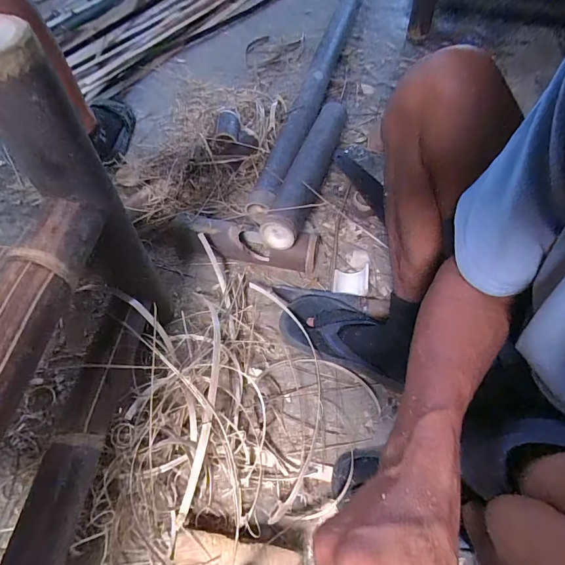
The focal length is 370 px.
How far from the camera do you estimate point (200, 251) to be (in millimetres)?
790

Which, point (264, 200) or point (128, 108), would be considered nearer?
point (264, 200)

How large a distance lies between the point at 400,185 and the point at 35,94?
405mm

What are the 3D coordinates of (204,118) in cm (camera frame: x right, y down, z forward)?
(-18.5, -38.5, 87.2)

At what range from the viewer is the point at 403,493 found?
23.5cm

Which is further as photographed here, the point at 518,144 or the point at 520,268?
the point at 520,268

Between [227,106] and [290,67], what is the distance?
1.055ft

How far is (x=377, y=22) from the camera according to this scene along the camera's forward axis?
1249 mm

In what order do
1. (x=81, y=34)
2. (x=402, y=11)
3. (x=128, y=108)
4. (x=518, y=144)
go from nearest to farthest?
(x=518, y=144) → (x=128, y=108) → (x=81, y=34) → (x=402, y=11)

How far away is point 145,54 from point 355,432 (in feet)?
3.65

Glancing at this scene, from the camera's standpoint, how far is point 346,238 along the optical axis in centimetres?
81.5

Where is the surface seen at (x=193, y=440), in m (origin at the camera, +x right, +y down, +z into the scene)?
(-0.132, 0.234, 0.549)

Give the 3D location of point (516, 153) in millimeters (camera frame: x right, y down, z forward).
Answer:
(179, -99, 283)

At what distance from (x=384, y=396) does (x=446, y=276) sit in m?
0.32

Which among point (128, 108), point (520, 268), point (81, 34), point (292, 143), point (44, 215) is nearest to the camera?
point (520, 268)

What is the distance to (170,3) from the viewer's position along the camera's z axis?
3.702 feet

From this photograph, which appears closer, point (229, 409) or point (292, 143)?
point (229, 409)

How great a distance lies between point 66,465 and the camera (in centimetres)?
48.3

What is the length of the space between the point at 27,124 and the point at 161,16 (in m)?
1.00

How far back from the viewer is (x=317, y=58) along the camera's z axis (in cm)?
108.7

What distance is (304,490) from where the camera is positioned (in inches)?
21.85

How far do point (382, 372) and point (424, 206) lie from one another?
0.957ft

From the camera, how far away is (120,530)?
0.53m
